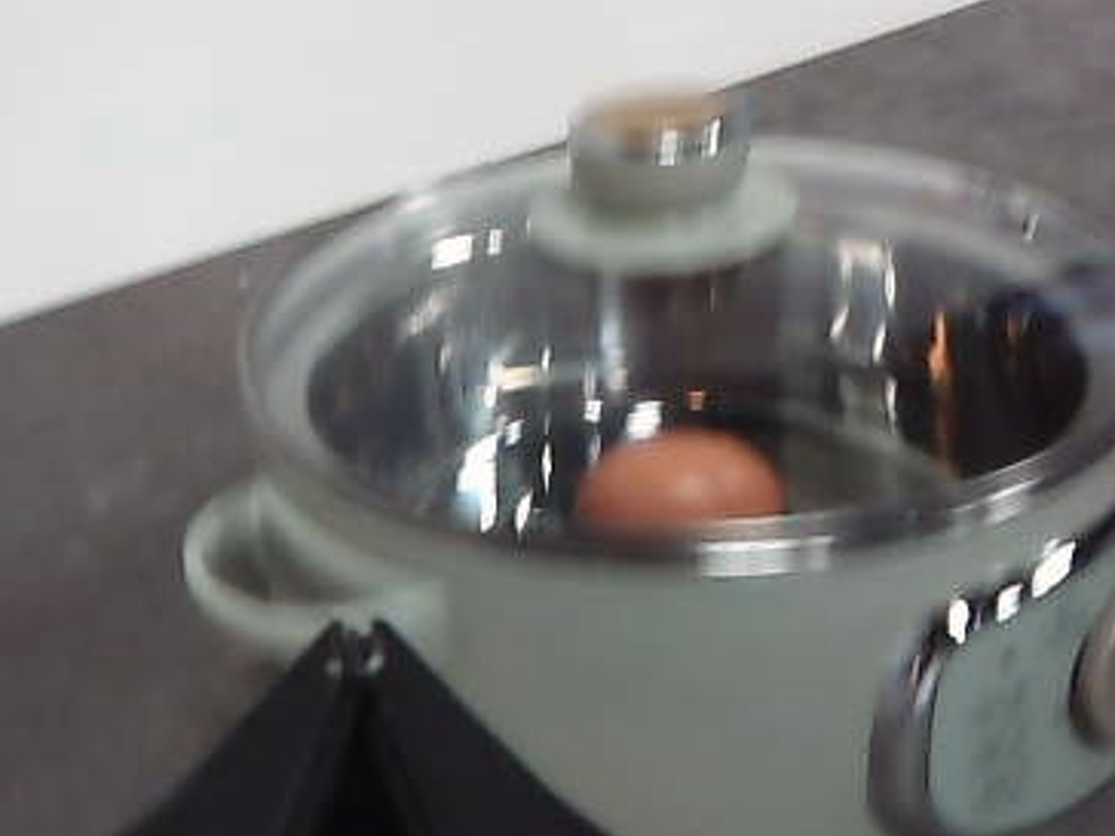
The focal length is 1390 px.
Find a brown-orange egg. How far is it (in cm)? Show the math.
Pixel: (678, 482)
Endpoints: (577, 508), (770, 461)
Apparent size = √((770 - 577)² + (508 - 461)²) = 199 px
Physical size ≈ 5.8 cm
Depth = focal length × physical size / apparent size = 1390 × 5.8 / 199 = 40.5 cm
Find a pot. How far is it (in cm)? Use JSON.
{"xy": [733, 666], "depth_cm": 28.6}
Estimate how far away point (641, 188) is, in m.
0.35
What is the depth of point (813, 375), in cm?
46.0
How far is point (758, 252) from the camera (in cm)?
35.1
